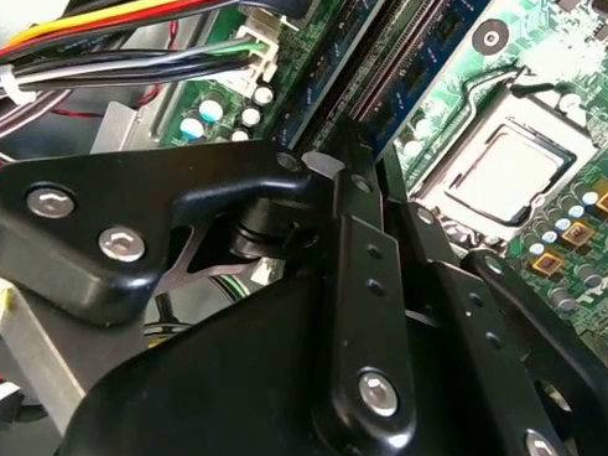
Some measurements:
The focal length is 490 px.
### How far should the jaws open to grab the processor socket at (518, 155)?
About 5.5 cm.

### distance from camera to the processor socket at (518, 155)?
It's 17.9 cm away.

